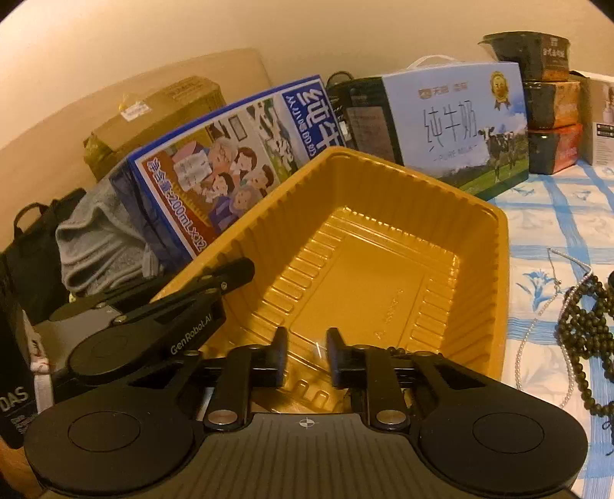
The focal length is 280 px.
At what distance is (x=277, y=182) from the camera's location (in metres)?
0.287

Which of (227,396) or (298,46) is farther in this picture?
(298,46)

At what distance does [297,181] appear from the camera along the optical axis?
0.842 feet

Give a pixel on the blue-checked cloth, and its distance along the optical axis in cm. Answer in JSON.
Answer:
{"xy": [544, 215], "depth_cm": 27.7}

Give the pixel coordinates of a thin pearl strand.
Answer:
(519, 356)

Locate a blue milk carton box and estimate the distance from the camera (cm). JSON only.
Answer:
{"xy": [215, 169], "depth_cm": 22.9}

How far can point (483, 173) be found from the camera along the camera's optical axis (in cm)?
32.5

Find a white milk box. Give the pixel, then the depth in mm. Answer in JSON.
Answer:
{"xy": [460, 127], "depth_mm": 284}

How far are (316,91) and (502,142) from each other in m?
0.270

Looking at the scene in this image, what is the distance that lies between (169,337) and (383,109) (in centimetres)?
28.6

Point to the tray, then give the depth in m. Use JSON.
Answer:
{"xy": [383, 246], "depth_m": 0.294}

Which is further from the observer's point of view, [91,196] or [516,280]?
[91,196]

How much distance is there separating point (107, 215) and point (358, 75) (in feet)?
3.673

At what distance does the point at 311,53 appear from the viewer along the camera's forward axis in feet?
3.289

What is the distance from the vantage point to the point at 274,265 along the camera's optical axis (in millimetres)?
254

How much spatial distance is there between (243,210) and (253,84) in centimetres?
116.7

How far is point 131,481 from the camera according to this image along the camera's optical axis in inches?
1.26

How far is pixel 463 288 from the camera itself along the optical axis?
0.776 feet

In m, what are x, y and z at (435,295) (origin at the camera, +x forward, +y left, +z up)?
(0.252, -0.122, -0.029)

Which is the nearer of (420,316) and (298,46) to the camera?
(420,316)

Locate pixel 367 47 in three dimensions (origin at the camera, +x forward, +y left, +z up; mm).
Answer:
(883, -241, 866)

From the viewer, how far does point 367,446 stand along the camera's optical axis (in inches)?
1.88
